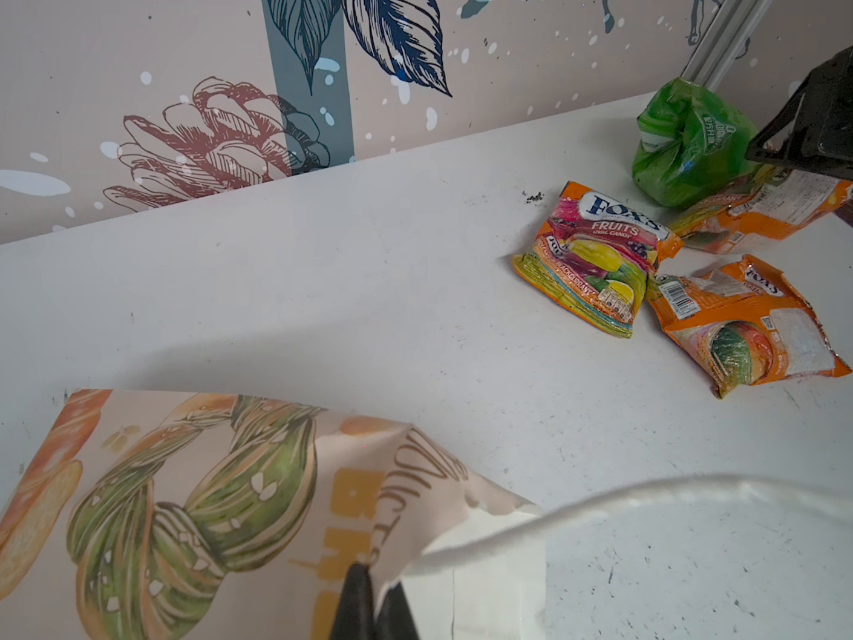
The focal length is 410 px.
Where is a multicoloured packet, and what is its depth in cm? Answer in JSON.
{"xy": [595, 254], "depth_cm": 40.8}
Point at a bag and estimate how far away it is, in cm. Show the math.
Pixel: (772, 200)
Edge pixels: (748, 175), (784, 238)
Size in pixels = sqrt((784 - 748)**2 + (238 - 175)**2) = 73 px
True size ~ 6.2 cm
Distance = focal length * true size / size in pixels = 410 * 6.2 / 73 = 34.8 cm
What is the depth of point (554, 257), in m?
0.417
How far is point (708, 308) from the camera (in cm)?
37.1
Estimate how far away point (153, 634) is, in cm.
11.6
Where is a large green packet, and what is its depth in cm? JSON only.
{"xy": [696, 132], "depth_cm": 42.4}
